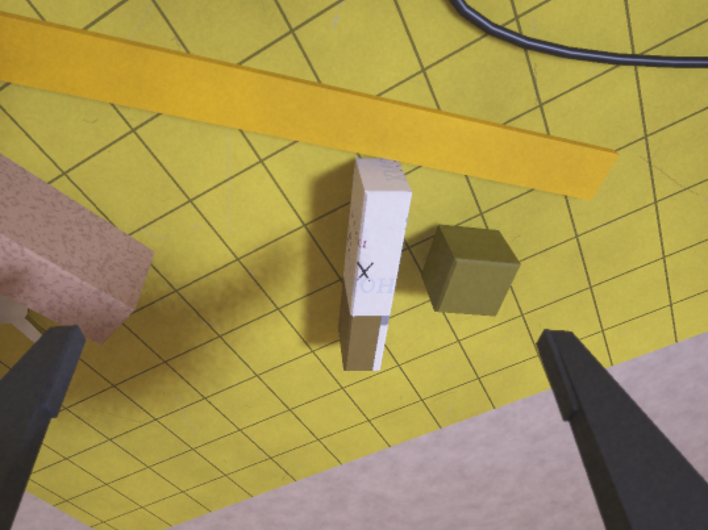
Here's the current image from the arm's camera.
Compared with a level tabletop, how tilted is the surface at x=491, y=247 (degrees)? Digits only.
90
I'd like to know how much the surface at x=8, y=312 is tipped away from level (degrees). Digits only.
0
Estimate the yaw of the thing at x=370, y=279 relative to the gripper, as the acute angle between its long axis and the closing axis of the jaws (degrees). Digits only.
88
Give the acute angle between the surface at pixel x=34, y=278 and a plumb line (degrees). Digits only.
90
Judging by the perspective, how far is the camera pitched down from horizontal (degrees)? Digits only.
53
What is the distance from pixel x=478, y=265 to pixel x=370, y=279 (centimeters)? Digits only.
4
